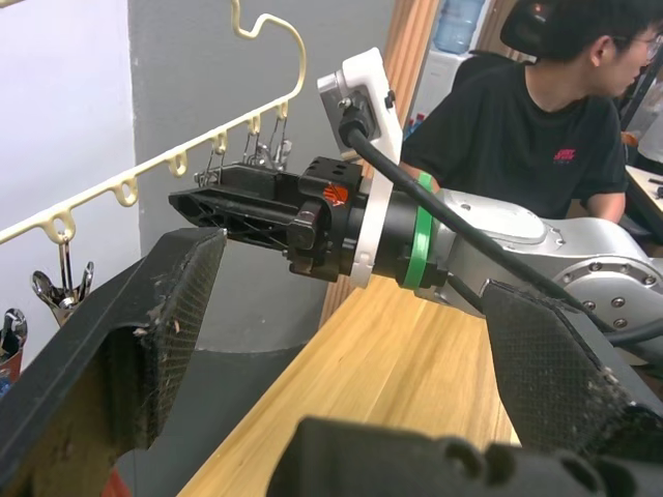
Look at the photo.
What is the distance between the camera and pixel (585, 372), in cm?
I'd say 6.9 centimetres.
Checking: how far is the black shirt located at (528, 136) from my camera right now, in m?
Close to 0.898 metres.
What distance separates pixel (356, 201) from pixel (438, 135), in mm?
They're about 783 millimetres apart.
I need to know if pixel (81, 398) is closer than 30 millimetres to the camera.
no
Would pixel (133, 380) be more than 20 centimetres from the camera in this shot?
no
